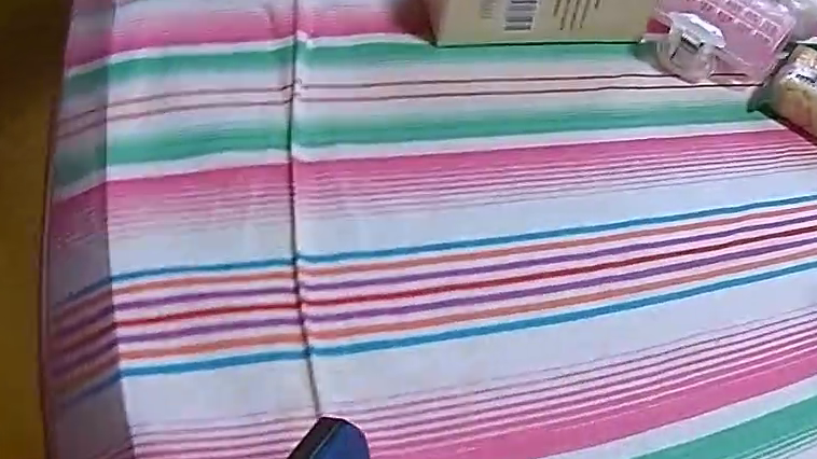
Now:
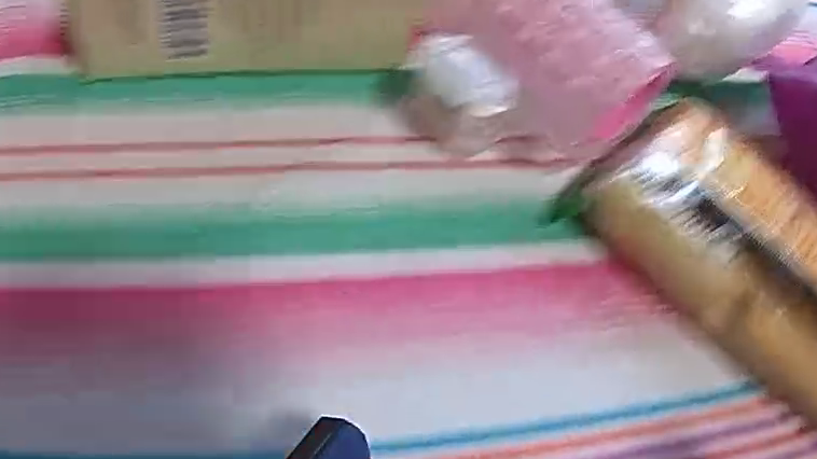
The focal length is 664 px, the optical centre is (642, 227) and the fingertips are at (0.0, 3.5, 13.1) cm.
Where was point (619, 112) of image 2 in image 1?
[772, 52]
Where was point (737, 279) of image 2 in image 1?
out of view
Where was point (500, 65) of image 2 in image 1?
[714, 24]
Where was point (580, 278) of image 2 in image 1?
[777, 135]
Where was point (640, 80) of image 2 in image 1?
[784, 31]
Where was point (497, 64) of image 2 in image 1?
[713, 23]
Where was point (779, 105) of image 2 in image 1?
out of view
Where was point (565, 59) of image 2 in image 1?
[744, 22]
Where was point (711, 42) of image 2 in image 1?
[807, 12]
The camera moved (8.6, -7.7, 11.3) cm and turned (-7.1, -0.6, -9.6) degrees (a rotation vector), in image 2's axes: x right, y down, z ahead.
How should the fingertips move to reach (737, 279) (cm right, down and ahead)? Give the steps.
In image 1: out of view, so can't triangulate
Depth ≈ 16.1 cm
Right of the camera = (x − centre x) × depth / focal length = (737 − 642) × 16.1 / 664 = 2.3 cm
Down from the camera = (y − centre y) × depth / focal length = (279 − 227) × 16.1 / 664 = 1.3 cm
Offset = (right, down, depth) − fingertips = (2.3, 1.3, 16.1) − (0.0, 3.5, 13.1) = (2.3, -2.2, 3.0) cm
Would the fingertips close on that exact spot? no
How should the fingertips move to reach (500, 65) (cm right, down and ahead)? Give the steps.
In image 1: (714, 24)
Lens distortion: small
Without the rotation = (714, 24) rotated by (7.1, 0.6, 9.6) degrees = (766, -53)
Disparity in x = 766 − 500 = 266 px
Pixels from centre = 766 − 642 = 124 px
Depth = (focal length × move right − pixels from centre × move ahead) / disparity = (664 × 8.6 − 124 × 11.3) / 266 = (5710.4 − 1401.2) / 266 = 4309.2 / 266 = 16.2 cm
Right of the camera ≈ -3.6 cm
Down from the camera ≈ -4.1 cm
Offset = (right, down, depth) − fingertips = (-3.6, -4.1, 16.2) − (0.0, 3.5, 13.1) = (-3.6, -7.6, 3.1) cm
Would the fingertips close on that exact spot? no
